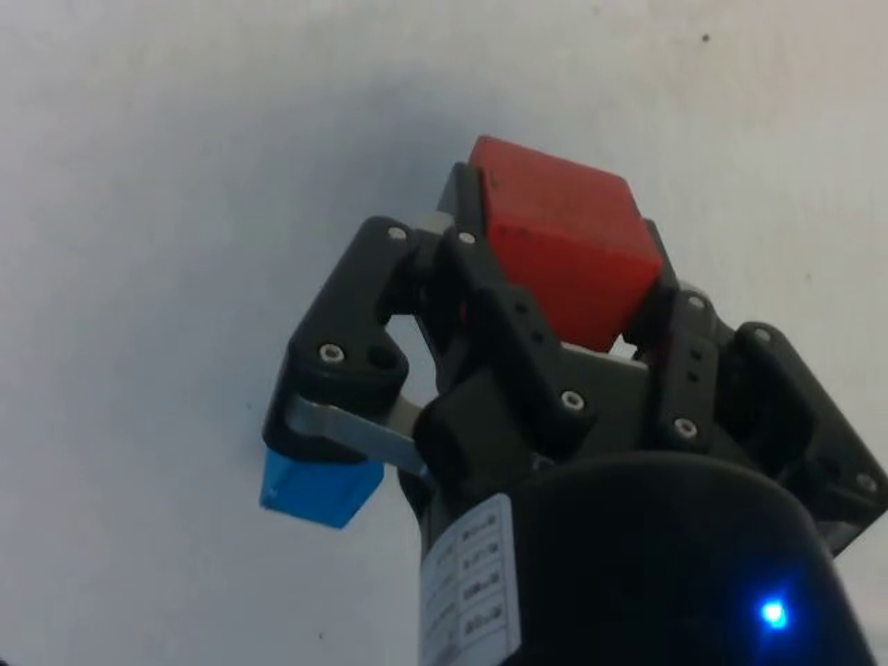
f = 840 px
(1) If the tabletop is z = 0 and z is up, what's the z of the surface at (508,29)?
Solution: Its height is 0.0 centimetres.
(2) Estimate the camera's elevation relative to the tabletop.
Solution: It's 32.9 centimetres up.
